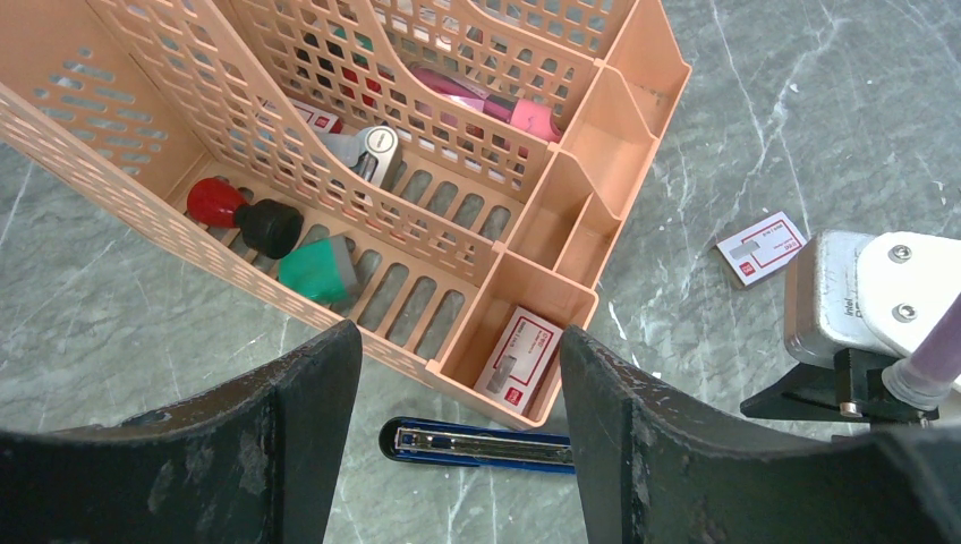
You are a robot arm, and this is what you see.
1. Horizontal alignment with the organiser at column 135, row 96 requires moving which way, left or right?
left
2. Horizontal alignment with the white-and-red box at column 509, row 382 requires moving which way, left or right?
right
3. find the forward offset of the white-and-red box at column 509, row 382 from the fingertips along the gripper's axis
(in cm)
Roughly 7.4 cm ahead of the tips.
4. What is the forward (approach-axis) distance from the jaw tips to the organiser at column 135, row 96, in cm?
Roughly 20.2 cm ahead of the tips.
